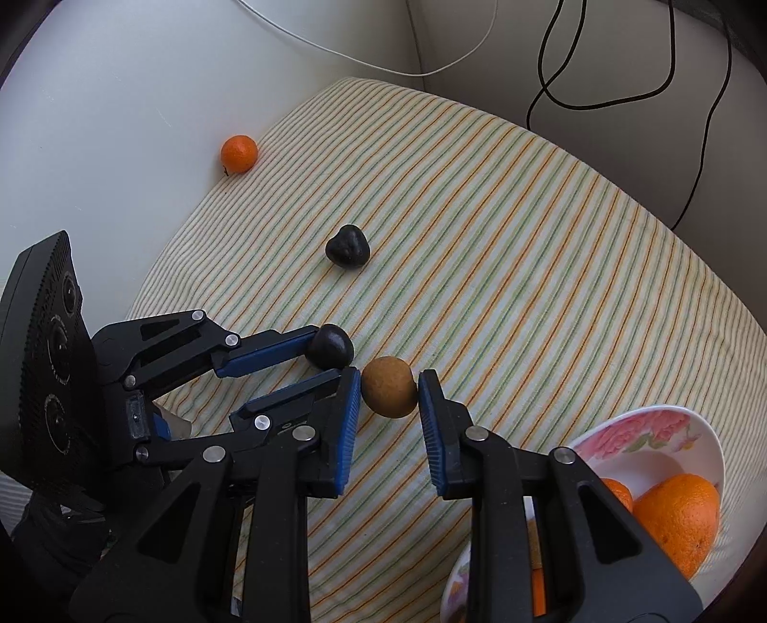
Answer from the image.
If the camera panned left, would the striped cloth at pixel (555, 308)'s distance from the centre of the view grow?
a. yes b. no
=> a
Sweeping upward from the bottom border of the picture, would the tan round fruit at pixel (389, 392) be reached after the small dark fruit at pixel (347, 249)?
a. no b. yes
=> a
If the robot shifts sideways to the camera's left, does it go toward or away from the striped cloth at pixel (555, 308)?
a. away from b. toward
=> a
